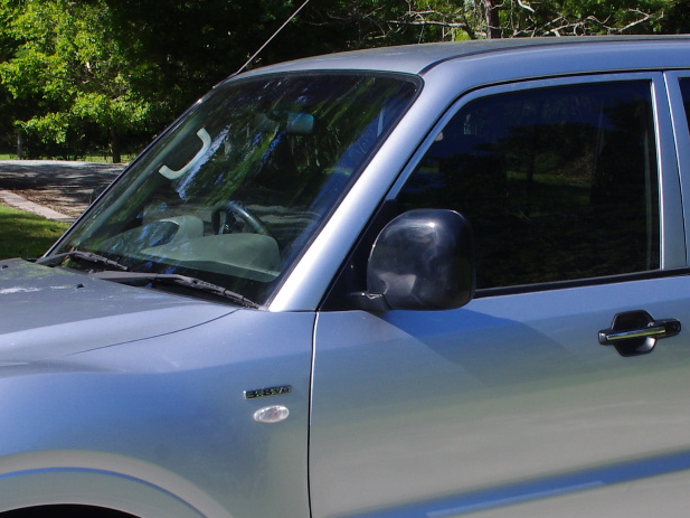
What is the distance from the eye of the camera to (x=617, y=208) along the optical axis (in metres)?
3.99

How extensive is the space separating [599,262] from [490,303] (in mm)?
411

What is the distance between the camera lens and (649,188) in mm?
4042

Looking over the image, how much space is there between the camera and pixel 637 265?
3.97 meters

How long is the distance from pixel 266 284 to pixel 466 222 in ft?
1.73

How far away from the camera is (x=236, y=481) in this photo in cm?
332

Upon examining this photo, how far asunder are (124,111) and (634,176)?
34.0 metres

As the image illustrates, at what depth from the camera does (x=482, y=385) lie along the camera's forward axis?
3.62 meters

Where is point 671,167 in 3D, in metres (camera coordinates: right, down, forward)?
(0.94, -0.26, 4.08)

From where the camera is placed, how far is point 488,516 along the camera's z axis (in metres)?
3.64

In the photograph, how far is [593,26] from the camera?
18.0 meters

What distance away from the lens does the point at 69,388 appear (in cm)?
323

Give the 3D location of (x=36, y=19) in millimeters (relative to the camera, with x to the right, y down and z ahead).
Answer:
(-7557, -5861, 35927)

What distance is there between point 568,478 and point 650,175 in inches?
36.0

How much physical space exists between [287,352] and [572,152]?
42.1 inches

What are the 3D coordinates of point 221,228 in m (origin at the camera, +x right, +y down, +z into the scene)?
(-0.33, -0.08, 3.95)

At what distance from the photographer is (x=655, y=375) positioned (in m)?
3.87

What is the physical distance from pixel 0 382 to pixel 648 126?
6.46 feet
